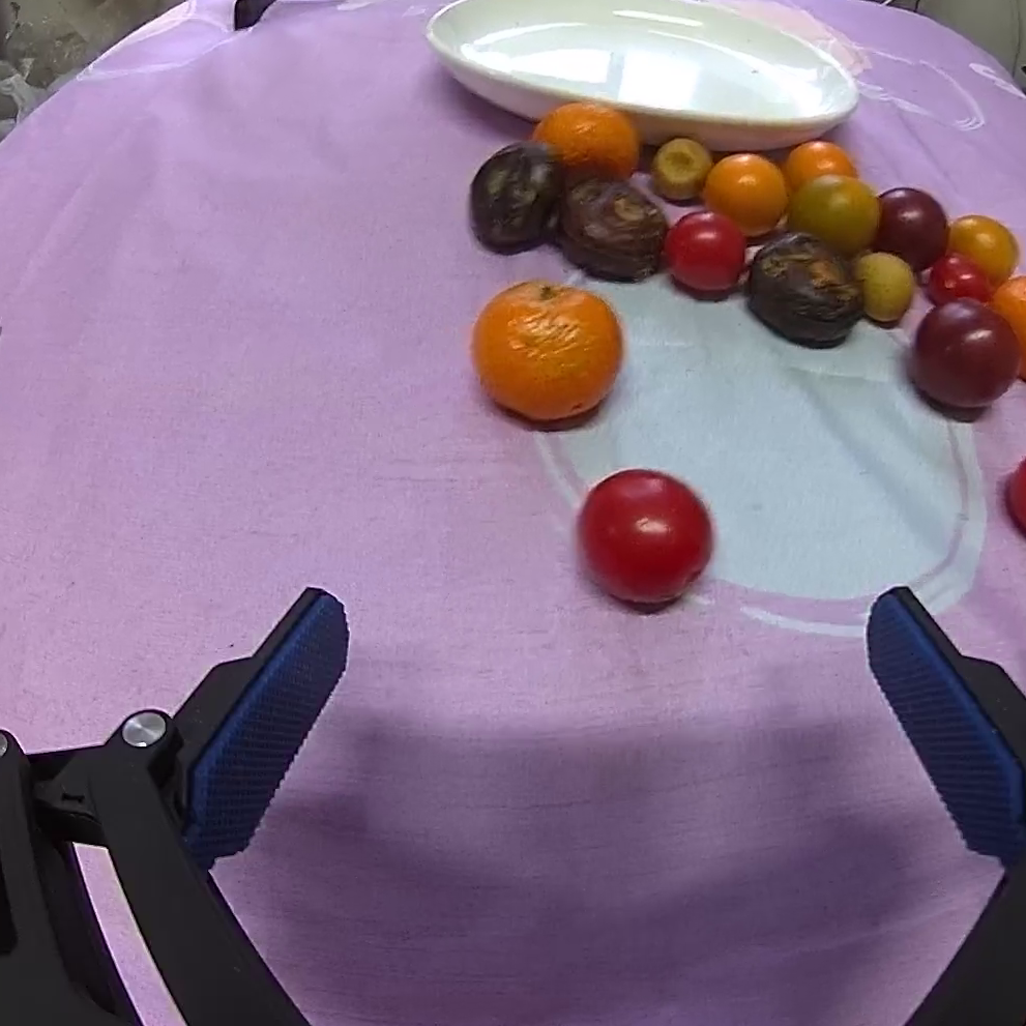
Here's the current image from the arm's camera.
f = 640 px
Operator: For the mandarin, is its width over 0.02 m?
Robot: Yes
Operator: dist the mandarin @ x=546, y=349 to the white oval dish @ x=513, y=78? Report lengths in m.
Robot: 0.16 m
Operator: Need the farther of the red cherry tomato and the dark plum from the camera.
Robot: The dark plum
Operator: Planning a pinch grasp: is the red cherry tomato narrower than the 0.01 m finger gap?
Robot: No
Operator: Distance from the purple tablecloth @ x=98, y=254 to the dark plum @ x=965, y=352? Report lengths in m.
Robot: 0.35 m
